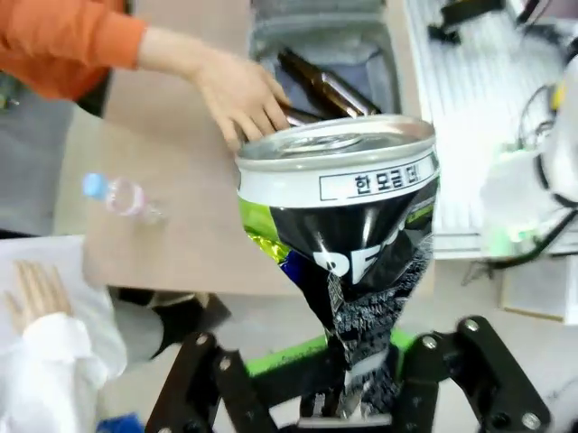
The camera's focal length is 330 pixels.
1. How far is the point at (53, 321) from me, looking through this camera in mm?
Seen from the camera, the point at (53, 321) lies at a depth of 294 millimetres.
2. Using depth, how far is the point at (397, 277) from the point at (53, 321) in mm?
From the point at (397, 277) to the point at (53, 321) it is 377 millimetres.
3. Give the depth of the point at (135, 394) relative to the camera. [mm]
The scene depth at the point at (135, 394) is 1318 millimetres.
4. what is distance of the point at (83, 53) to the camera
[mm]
In camera coordinates, the point at (83, 53) has a depth of 331 millimetres.
